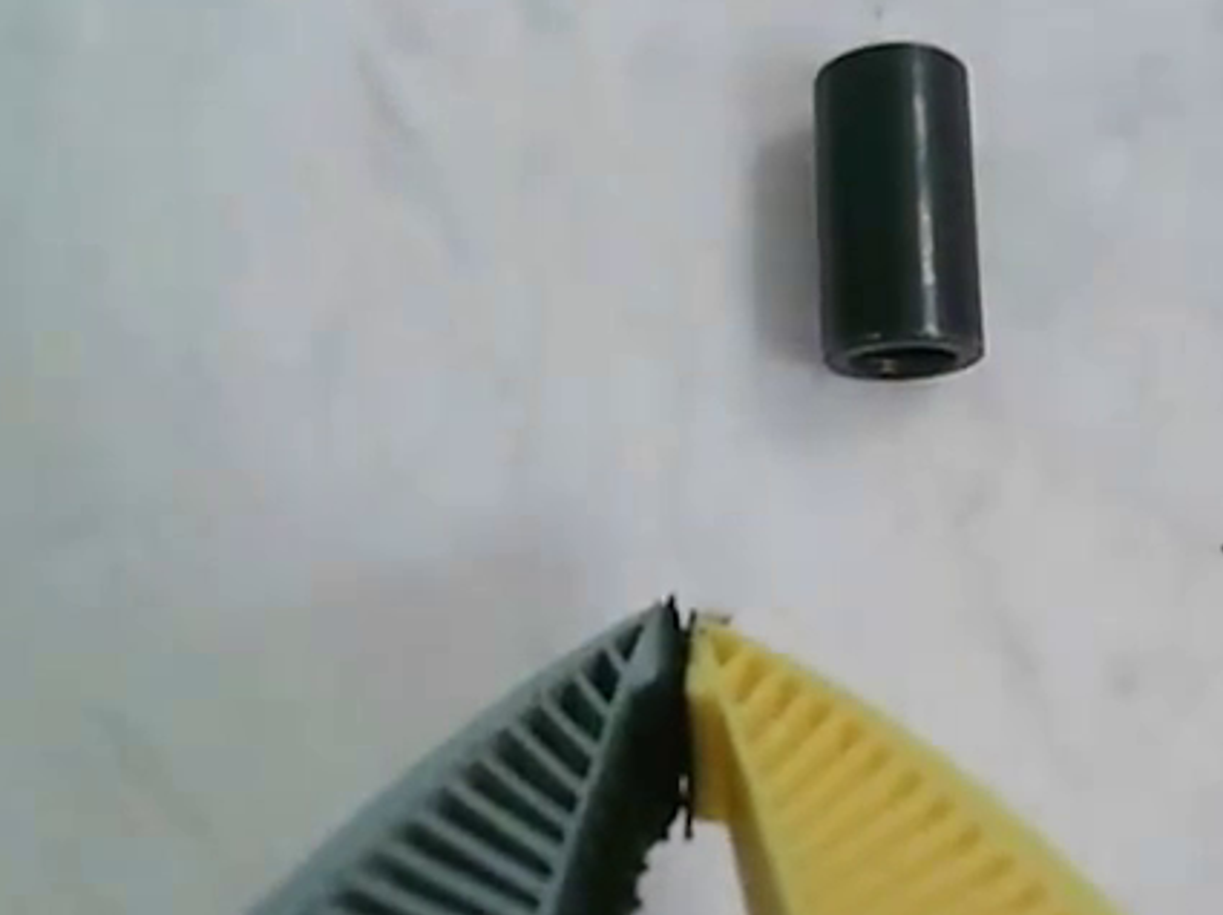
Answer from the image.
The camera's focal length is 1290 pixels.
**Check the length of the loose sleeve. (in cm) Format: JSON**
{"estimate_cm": 3.8}

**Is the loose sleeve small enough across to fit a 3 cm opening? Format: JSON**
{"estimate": true}

